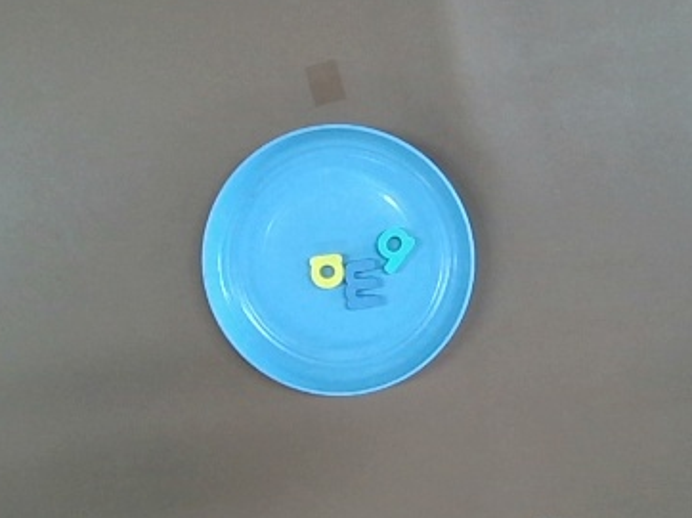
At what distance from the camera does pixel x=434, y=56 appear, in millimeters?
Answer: Roughly 545 mm from the viewpoint.
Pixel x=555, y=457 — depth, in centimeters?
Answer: I'd estimate 56.5 cm.
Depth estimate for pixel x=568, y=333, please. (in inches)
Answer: Maybe 22.0 in.
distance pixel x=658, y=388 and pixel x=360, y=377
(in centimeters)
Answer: ~22.8 cm
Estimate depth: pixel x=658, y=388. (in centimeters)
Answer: The camera is 55.7 cm from pixel x=658, y=388.
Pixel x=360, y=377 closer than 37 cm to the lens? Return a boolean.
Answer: False
